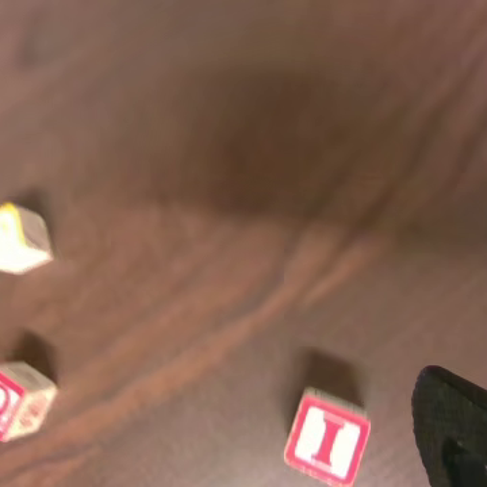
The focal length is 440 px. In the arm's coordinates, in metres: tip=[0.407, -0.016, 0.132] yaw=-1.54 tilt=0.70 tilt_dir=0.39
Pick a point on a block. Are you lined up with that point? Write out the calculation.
Block: at (325, 448)
Going straight down, the gripper lands at: (273, 367)
Gap right in the picture ≈ 0.025 m
Gap up in the picture ≈ -0.032 m
Picture right, in the arm's axes = (cos(yaw), sin(yaw)) = (cos(-1.54), sin(-1.54)) = (0.031, -1.000)
Picture up, in the arm's axes = (-sin(yaw), cos(yaw)) = (1.000, 0.031)
Move = gap right * picture right + gap up * picture up = 0.025 * (0.031, -1.000) + (-0.032) * (1.000, 0.031) = (-0.031, -0.026) m
New position = tip + move = (0.407, -0.016) + (-0.031, -0.026) = (0.376, -0.042) m
Length of the move = sqrt((-0.031)^2 + (-0.026)^2) = 0.040 m
Lined up (within 0.02 m)? 0.040 >= 0.02, so no
